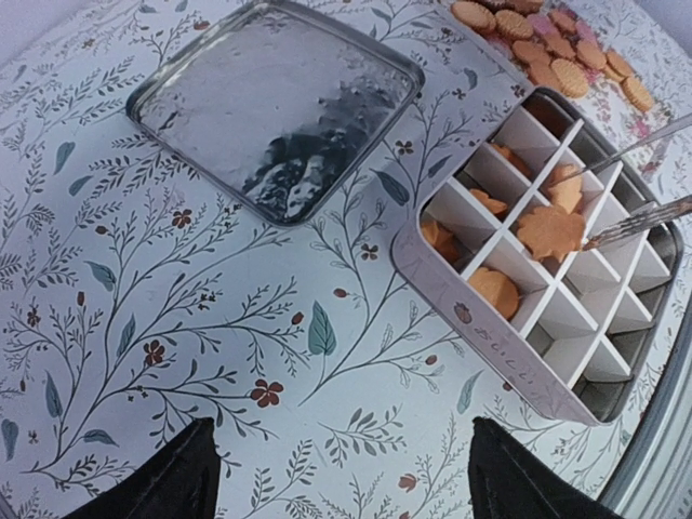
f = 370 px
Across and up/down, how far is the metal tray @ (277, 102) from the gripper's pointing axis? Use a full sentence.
The in-plane displacement from the gripper axis to the metal tray @ (277, 102) amounts to 2.0 in to the left and 3.1 in up.
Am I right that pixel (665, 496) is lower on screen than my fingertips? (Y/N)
Y.
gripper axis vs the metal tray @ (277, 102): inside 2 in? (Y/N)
N
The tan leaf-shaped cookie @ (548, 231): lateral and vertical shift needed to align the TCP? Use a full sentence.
In the wrist camera view, aligning the jaws with the tan leaf-shaped cookie @ (548, 231) takes a move of 4.9 in to the right and 0.5 in up.
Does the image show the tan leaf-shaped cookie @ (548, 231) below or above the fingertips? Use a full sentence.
The tan leaf-shaped cookie @ (548, 231) appears above the fingertips in the image.
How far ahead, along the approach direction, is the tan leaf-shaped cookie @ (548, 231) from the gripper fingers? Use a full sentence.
Along the gripper's pointing direction, the tan leaf-shaped cookie @ (548, 231) lies ahead of the fingertips by 4.9 in.
